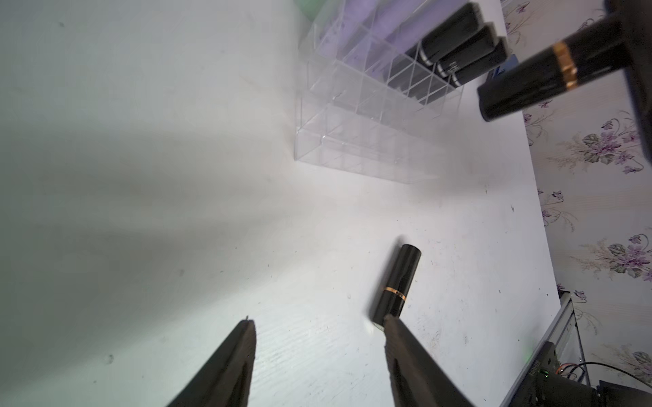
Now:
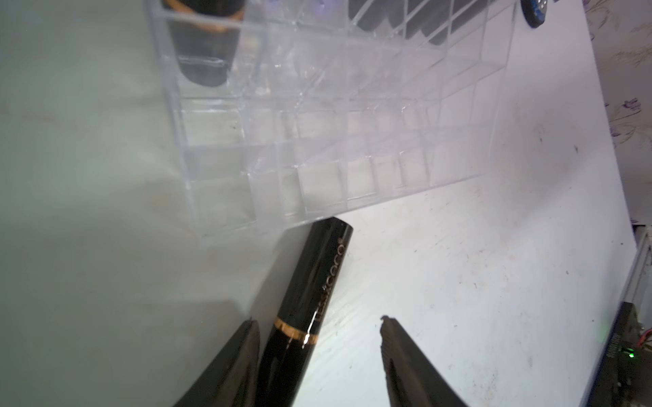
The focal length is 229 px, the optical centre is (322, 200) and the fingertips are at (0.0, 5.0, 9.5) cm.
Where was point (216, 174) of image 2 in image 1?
[310, 131]
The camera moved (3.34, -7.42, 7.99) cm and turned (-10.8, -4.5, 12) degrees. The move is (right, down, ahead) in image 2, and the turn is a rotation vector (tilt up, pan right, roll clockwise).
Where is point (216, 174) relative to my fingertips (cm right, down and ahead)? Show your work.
Same point in image 1: (310, 131)
Lens distortion: small
With the camera's turn undone = (310, 131) rotated by (10.8, 4.5, -12) degrees = (308, 84)
Shift in x = 308 - 216 = 92 px
Pixels from centre = 308 - 322 = -14 px
Depth = (focal length * move right - pixels from centre * move ahead) / shift = (229 * 3.34 - (-14) * 7.99) / 92 = (764.86 - (-111.86)) / 92 = 876.72 / 92 = 9.5 cm
Right of the camera = (x - centre x) * depth / focal length = (216 - 322) * 9.5 / 229 = -4.4 cm
Down from the camera = (y - centre y) * depth / focal length = (174 - 200) * 9.5 / 229 = -1.1 cm
Offset = (right, down, depth) - fingertips = (-4.4, -1.1, 9.5) - (0.0, 5.0, 9.5) = (-4.4, -6.1, 0.0) cm
If I closed now, would that point be between the fingertips? no
